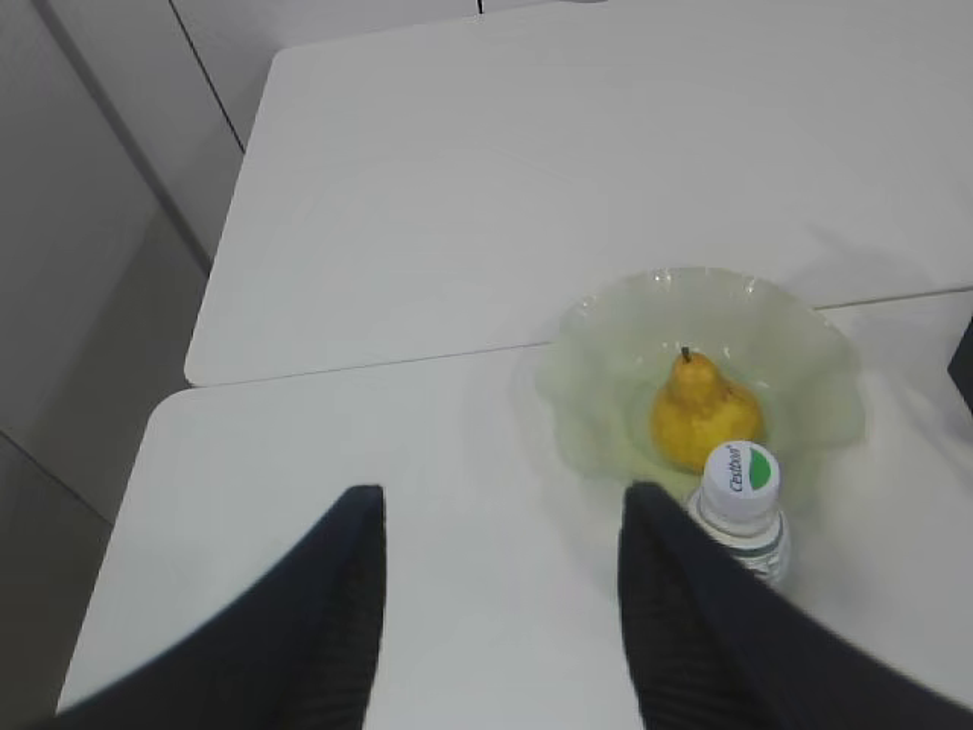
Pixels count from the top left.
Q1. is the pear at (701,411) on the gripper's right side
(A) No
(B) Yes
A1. B

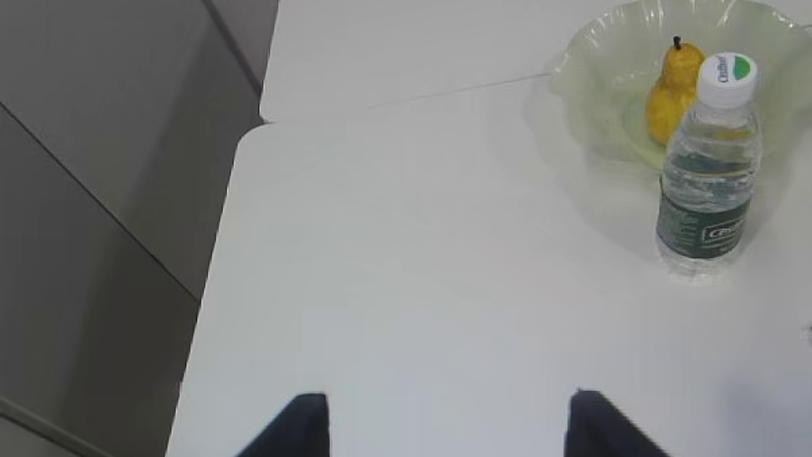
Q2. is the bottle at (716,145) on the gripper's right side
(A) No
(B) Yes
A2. B

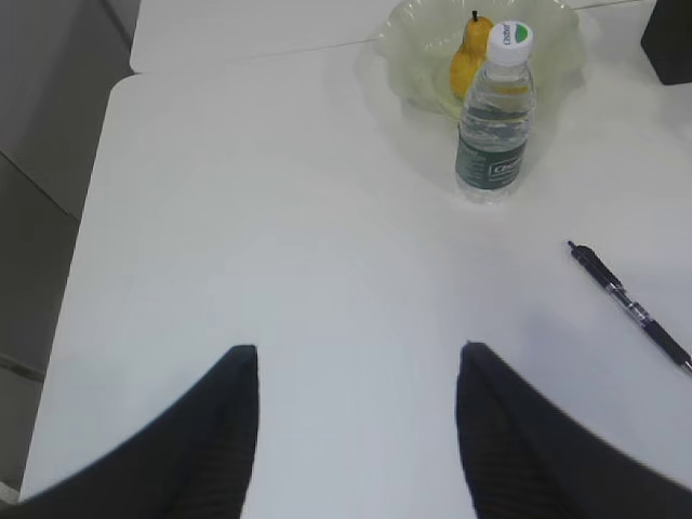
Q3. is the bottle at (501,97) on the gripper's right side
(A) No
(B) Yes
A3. B

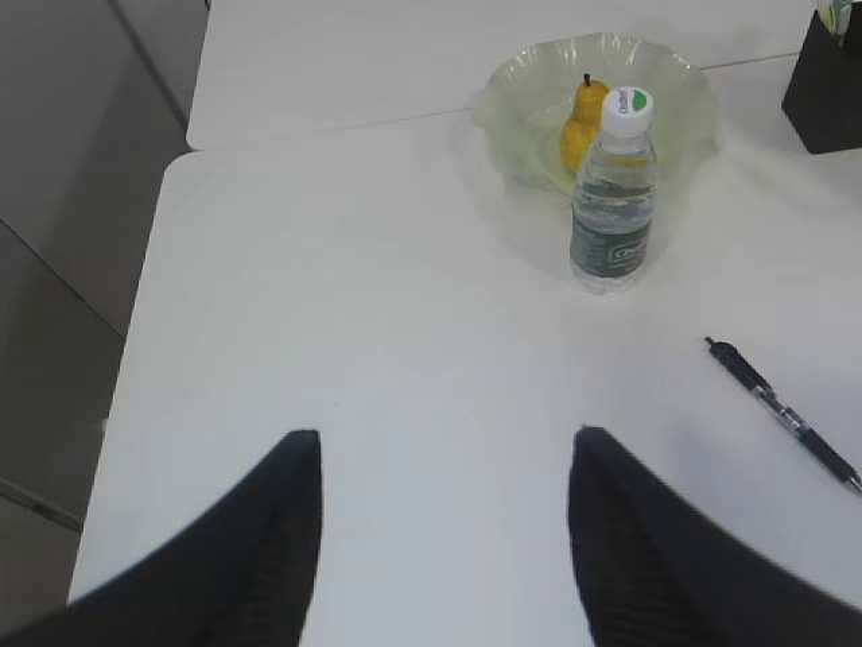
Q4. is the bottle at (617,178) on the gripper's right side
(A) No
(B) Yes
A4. B

